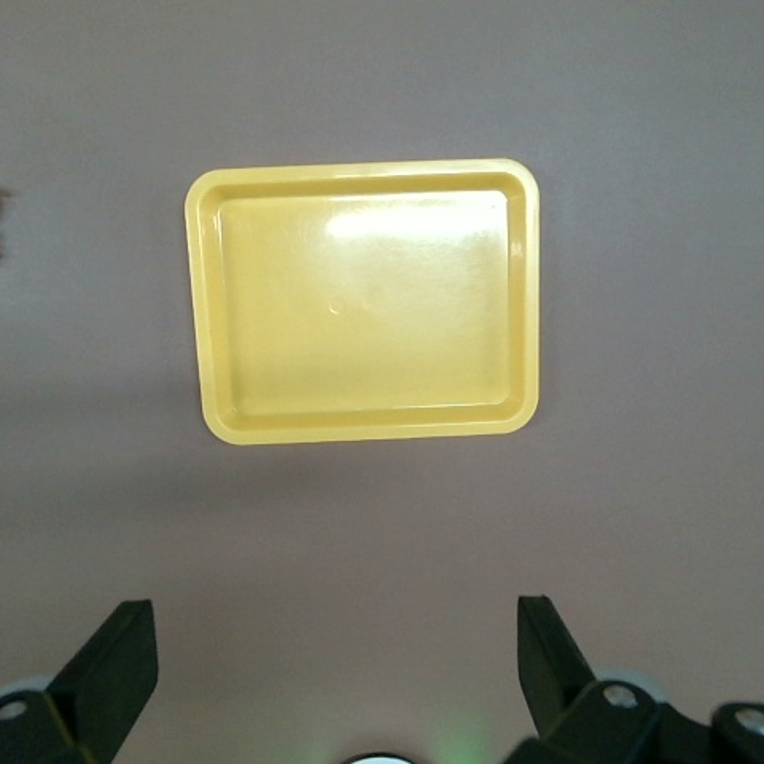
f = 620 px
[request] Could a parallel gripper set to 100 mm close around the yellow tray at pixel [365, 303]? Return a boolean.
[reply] false
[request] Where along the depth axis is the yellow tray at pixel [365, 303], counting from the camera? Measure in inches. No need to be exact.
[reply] about 24 in
